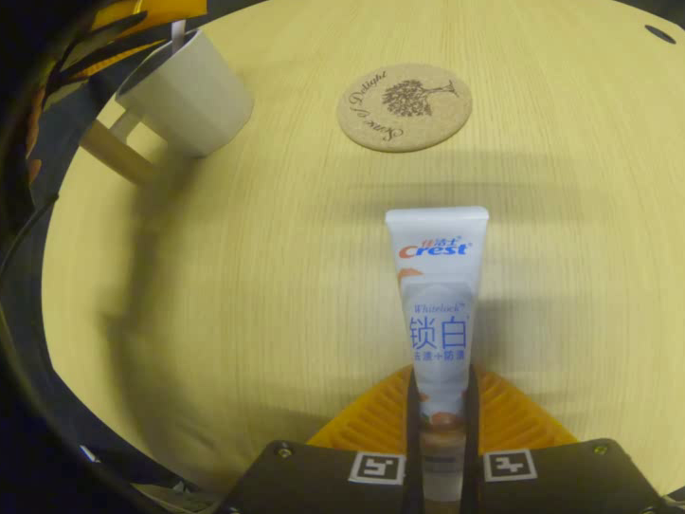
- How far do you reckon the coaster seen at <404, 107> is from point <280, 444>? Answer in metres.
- 0.196 metres
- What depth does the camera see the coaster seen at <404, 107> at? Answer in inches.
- 6.4 inches
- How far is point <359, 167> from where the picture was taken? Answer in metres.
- 0.165 metres
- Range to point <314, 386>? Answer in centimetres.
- 15.1 centimetres
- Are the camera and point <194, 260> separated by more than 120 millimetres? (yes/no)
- yes
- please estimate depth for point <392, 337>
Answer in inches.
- 5.6 inches
